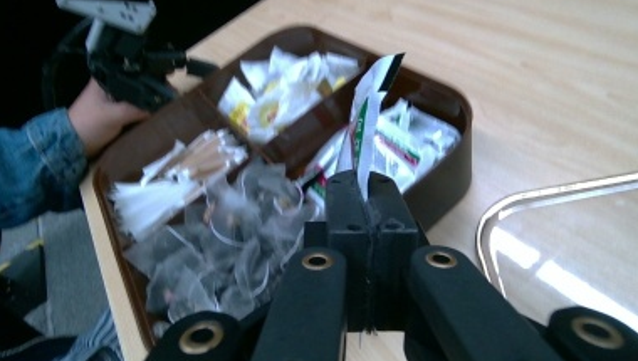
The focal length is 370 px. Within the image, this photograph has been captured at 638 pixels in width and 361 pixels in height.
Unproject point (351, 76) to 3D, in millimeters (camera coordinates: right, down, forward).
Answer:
(31, -97, 336)

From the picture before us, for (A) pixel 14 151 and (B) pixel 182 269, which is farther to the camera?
(A) pixel 14 151

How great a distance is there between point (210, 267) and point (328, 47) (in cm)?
23.2

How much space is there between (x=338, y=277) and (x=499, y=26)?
396mm

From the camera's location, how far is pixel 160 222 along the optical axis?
280 millimetres

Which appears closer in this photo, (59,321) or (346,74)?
(346,74)

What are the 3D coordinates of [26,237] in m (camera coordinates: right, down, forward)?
(-1.191, 0.232, 1.504)

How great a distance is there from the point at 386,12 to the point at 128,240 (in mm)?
387

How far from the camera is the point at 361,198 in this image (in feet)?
0.313

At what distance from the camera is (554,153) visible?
26.5 centimetres

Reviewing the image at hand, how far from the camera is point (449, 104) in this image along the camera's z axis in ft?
0.853

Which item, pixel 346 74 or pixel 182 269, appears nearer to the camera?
pixel 182 269

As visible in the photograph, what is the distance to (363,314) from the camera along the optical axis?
0.083 metres

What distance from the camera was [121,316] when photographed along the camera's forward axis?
0.299 m

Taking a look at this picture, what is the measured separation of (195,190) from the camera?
0.946ft

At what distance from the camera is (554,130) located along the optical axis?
27.6 cm

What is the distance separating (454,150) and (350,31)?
29.2 cm
